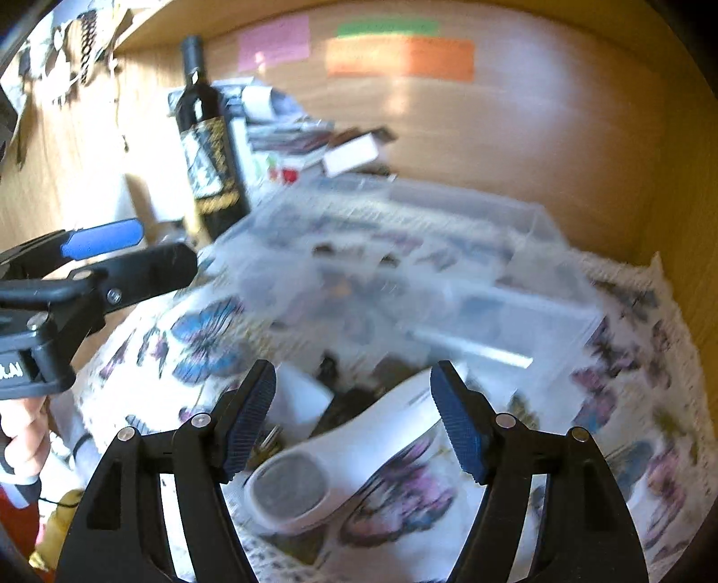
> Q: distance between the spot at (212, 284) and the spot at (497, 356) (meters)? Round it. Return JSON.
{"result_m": 0.27}
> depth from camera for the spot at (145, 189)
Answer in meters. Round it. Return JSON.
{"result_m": 0.34}
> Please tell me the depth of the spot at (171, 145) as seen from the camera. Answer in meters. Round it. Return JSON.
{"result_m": 0.31}
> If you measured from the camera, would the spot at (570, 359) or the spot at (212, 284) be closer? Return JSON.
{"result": "spot at (570, 359)"}
